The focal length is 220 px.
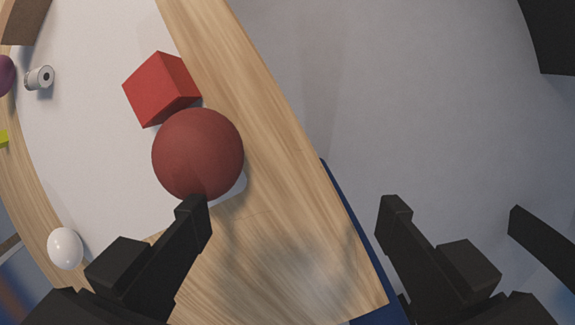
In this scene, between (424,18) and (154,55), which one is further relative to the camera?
(424,18)

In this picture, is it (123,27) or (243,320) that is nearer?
(123,27)

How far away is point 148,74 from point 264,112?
8.0 cm

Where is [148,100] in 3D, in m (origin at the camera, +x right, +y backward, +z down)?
(-0.082, -0.106, -0.037)

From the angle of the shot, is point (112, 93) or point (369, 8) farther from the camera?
point (369, 8)

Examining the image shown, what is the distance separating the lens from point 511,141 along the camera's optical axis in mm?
987

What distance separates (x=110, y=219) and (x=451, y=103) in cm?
140.5

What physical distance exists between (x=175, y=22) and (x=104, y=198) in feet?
0.592

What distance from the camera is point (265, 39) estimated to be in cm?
86.9

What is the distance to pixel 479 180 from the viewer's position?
1072 millimetres

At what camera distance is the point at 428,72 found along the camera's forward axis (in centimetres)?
89.5

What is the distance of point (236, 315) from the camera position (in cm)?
20.7

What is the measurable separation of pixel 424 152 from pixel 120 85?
125.1 cm

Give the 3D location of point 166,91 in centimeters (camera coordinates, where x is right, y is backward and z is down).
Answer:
(-6.8, -10.4, -4.0)

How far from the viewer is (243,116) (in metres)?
0.143

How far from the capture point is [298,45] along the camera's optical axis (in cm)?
87.8

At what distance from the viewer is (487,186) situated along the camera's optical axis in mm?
1087
